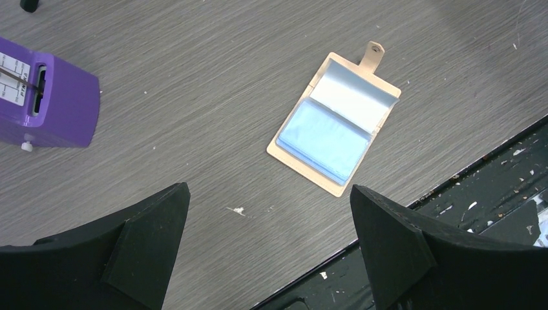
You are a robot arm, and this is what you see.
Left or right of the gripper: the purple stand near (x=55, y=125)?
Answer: Left.
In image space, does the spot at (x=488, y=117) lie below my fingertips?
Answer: No.
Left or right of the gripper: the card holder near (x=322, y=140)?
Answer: Right.
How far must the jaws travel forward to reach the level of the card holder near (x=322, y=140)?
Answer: 5.7 in.
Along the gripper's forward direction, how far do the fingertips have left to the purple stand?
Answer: 5.0 in.
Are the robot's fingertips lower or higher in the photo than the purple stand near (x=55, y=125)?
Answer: Lower.
